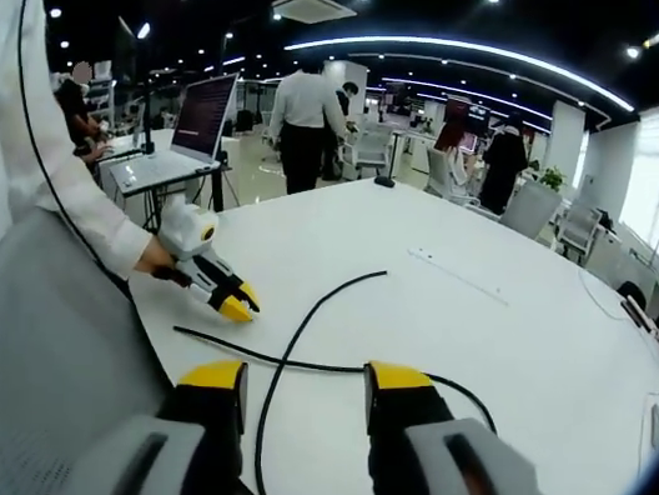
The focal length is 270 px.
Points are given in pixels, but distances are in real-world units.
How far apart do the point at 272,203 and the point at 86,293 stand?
62.4cm

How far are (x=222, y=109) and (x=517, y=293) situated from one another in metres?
0.87

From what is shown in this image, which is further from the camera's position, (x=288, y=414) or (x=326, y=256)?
(x=326, y=256)

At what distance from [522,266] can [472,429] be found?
820mm

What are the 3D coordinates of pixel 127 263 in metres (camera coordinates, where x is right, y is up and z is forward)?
(-0.281, -0.022, 0.289)

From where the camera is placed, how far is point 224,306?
334 mm

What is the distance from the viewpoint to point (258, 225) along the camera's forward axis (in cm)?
65.9

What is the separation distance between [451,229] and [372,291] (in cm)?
48.8

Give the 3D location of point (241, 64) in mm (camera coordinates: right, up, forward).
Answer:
(-1791, 3909, 4374)

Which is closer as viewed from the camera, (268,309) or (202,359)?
(202,359)

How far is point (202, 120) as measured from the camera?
61.3 cm

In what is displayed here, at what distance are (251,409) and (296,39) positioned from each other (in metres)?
5.61

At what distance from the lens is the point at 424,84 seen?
4.97m

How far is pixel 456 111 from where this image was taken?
2697 mm

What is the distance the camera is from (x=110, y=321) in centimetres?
26.3

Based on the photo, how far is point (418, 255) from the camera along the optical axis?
0.63 m

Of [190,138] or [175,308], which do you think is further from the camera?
[190,138]

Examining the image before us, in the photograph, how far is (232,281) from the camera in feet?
1.21

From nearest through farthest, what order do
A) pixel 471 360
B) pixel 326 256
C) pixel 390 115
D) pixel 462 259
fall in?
pixel 471 360 → pixel 326 256 → pixel 462 259 → pixel 390 115

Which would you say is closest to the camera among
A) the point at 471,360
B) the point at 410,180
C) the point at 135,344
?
the point at 135,344

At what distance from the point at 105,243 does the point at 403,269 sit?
0.56 meters

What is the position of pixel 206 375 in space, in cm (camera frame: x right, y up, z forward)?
(-4.9, -5.2, 8.8)

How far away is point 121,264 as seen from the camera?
0.935 feet
